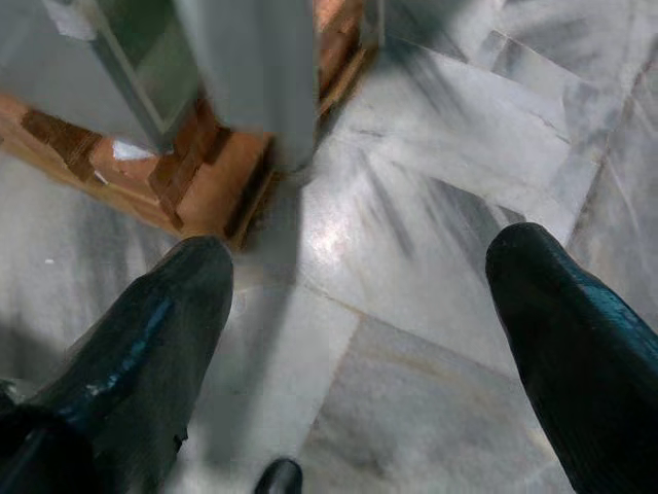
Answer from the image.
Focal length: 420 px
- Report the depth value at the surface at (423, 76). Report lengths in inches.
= 36.8
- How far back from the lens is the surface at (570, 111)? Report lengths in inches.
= 36.7
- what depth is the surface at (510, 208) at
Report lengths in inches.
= 33.2
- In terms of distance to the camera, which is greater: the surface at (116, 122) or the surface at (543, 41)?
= surface at (543, 41)
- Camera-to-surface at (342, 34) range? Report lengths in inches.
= 31.1
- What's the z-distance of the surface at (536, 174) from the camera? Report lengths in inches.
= 34.4
